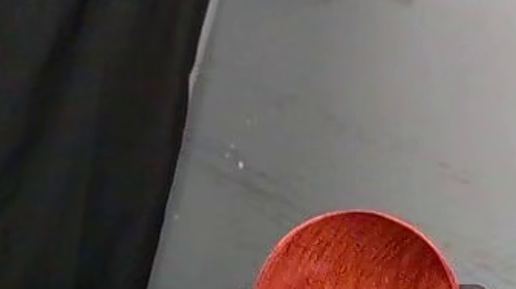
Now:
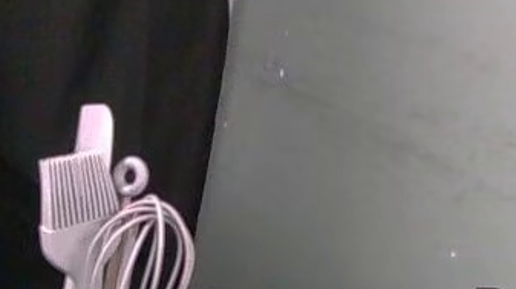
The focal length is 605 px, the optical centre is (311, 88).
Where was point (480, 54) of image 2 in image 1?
[454, 163]
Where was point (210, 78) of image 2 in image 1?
[163, 165]
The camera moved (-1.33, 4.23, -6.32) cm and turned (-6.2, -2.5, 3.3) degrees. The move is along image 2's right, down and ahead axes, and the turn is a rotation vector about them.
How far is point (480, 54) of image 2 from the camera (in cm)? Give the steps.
Same point in image 1: (454, 163)
Lens distortion: small
With the camera's turn undone = (454, 163) rotated by (6.2, 2.5, -3.3) degrees = (483, 89)
Shift in y = 89 - 54 = 35 px
Pixels from centre = 89 - 88 = 1 px
Depth = (focal length × move down - pixels from centre × move ahead) / shift = (605 × 4.23 - 1 × (-6.32)) / 35 = (2559.15 - (-6.32)) / 35 = 2565.47 / 35 = 73.3 cm
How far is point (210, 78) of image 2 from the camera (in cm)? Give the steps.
Same point in image 1: (163, 165)
Lens distortion: small
With the camera's turn undone = (163, 165) rotated by (6.2, 2.5, -3.3) degrees = (195, 106)
Shift in y = 106 - 78 = 28 px
Pixels from centre = 106 - 88 = 18 px
Depth = (focal length × move down - pixels from centre × move ahead) / shift = (605 × 4.23 - 18 × (-6.32)) / 28 = (2559.15 - (-113.76)) / 28 = 2672.91 / 28 = 95.5 cm
